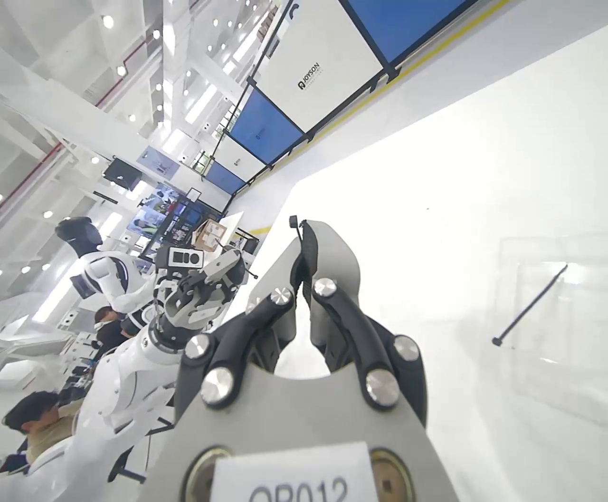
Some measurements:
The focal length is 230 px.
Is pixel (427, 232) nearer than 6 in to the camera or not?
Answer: no
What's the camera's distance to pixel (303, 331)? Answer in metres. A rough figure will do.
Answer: about 0.38 m
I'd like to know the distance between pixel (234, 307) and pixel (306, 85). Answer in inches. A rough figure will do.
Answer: about 102 in
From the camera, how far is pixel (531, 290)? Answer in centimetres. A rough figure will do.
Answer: about 19 cm
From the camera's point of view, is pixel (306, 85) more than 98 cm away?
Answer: yes
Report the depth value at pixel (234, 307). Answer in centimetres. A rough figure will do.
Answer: about 66 cm
